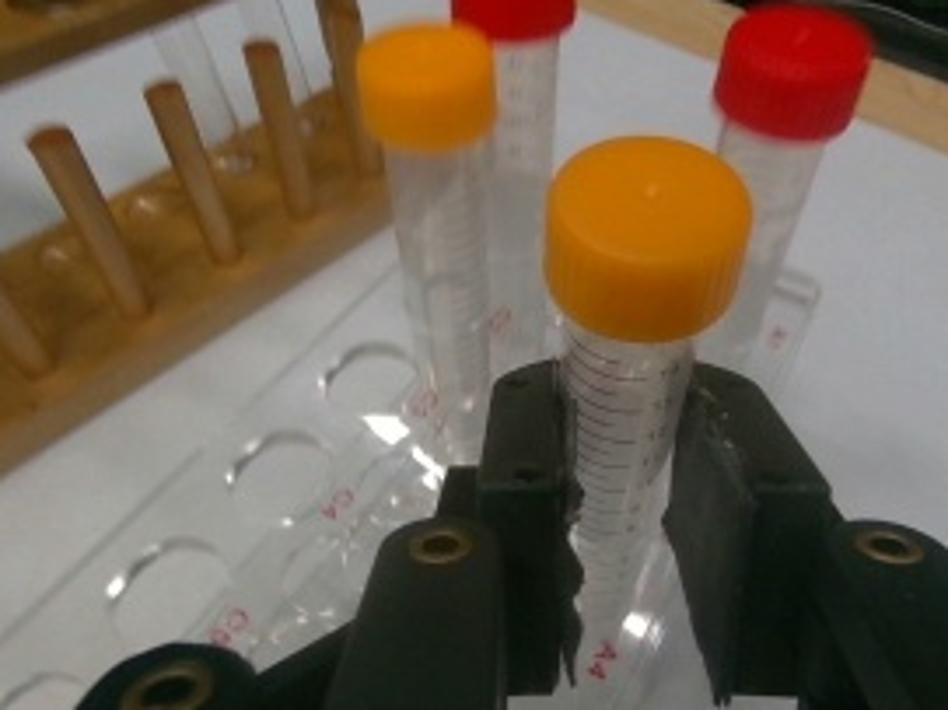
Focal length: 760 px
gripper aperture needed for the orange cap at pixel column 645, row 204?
Roughly 0.7 inches
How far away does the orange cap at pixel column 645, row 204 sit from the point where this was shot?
Roughly 2.5 inches
